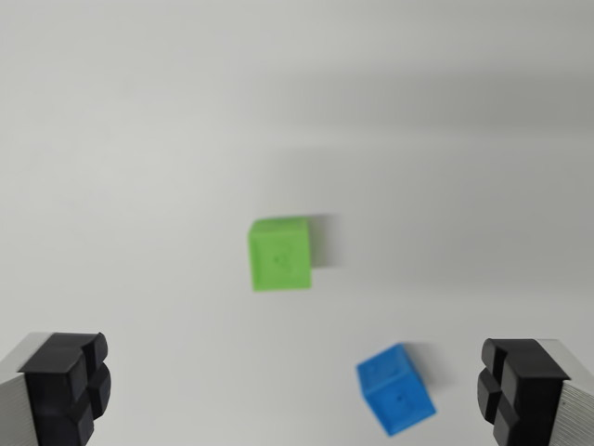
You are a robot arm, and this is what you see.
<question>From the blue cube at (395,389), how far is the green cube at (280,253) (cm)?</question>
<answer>roughly 17.2 cm</answer>
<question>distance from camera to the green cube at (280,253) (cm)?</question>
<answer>Approximately 42.1 cm.</answer>
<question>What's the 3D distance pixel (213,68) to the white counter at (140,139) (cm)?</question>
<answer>9.6 cm</answer>
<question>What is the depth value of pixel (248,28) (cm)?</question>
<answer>Its depth is about 42.2 cm.</answer>
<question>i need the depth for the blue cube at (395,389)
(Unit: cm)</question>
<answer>Looks like 44.7 cm.</answer>
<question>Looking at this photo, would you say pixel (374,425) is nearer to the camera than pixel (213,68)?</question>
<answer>no</answer>
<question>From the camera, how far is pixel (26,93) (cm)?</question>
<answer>Approximately 43.7 cm.</answer>
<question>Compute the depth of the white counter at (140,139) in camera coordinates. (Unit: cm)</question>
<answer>Looks like 44.6 cm.</answer>
